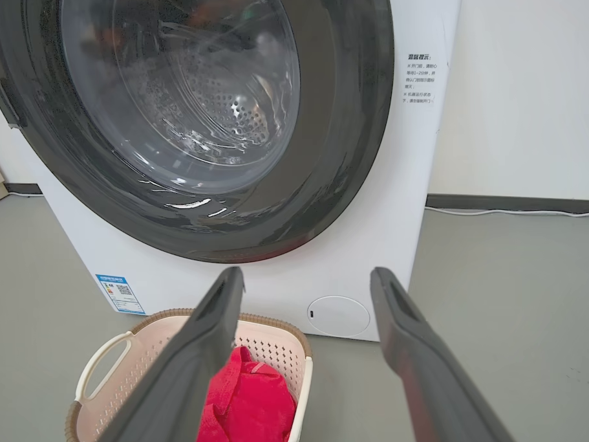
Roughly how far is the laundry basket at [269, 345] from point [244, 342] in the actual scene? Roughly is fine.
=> 5 centimeters.
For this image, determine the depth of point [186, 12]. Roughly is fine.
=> 40 centimeters.
